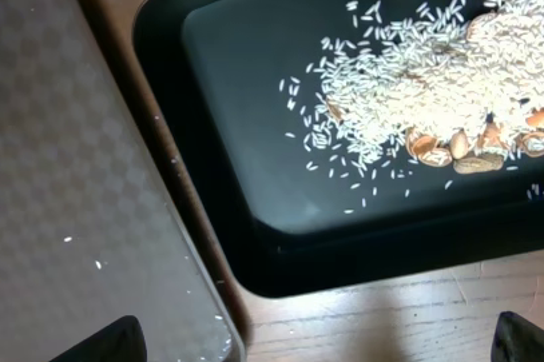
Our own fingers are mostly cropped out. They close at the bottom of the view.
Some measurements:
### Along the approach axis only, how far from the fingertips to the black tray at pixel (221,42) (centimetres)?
19.5 centimetres

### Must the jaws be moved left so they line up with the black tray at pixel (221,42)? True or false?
true

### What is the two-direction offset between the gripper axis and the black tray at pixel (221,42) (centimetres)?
5.3 centimetres to the left, 4.7 centimetres up

